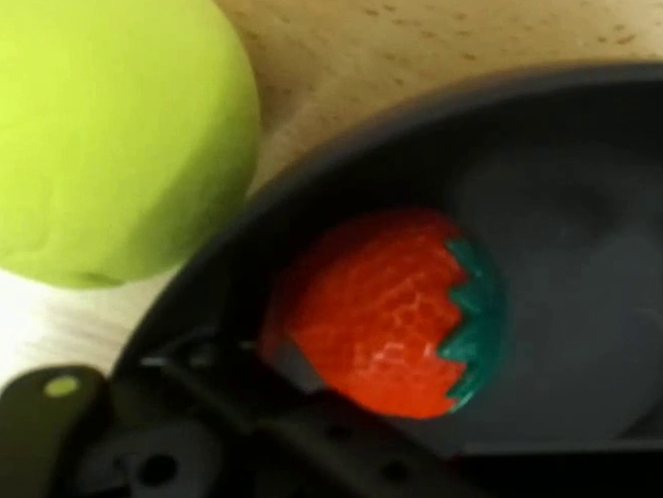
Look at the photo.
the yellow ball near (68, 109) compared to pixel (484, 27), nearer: yellow ball near (68, 109)
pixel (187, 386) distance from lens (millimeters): 107
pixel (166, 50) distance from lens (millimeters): 114
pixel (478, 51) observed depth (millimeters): 152
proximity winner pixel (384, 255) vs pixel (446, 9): pixel (384, 255)
